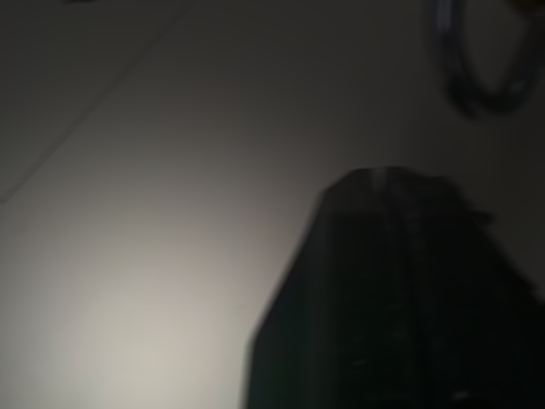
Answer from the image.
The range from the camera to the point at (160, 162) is 12.5 inches.
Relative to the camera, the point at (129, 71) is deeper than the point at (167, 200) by 4.3 inches.
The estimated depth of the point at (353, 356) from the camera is 2.4 inches.
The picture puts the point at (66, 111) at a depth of 14.9 inches.
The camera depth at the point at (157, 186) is 11.9 inches.
